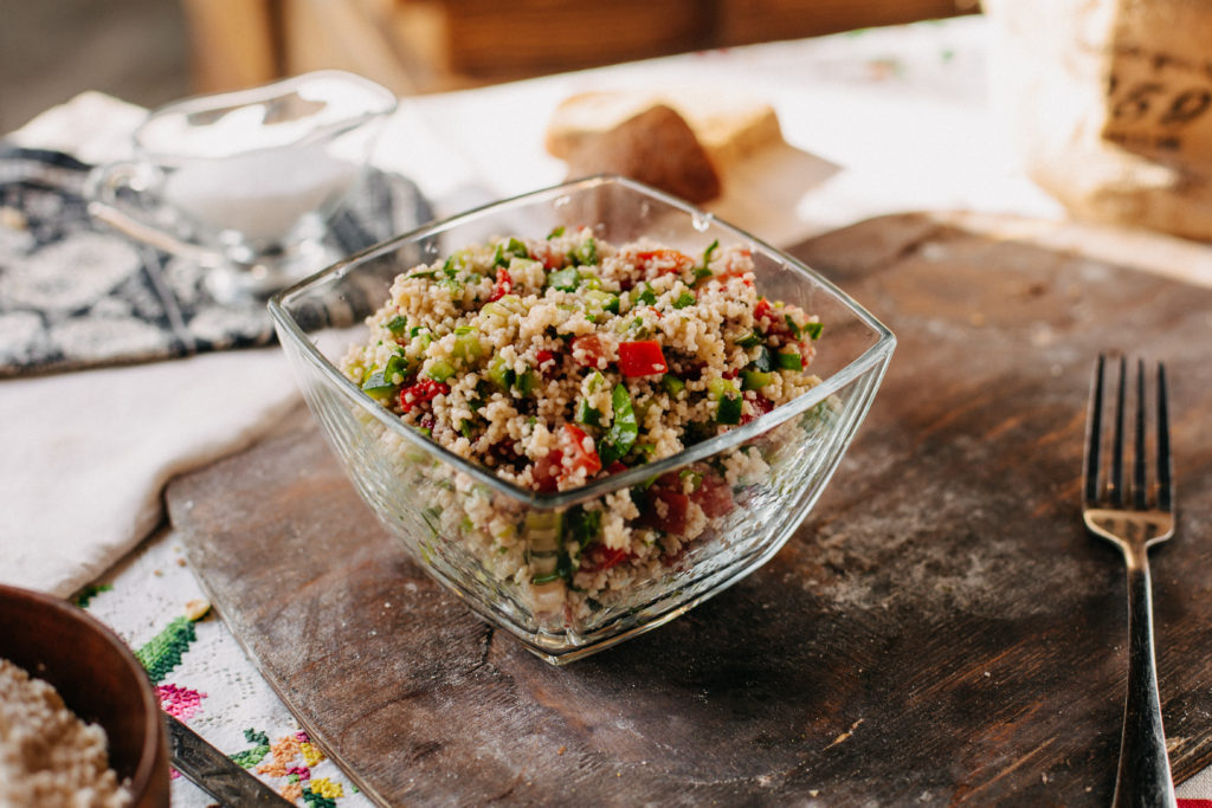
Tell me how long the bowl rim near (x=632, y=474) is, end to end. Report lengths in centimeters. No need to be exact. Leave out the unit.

15

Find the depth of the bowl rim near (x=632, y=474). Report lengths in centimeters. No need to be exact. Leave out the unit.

34

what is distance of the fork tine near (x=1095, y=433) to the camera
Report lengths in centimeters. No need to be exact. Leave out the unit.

47

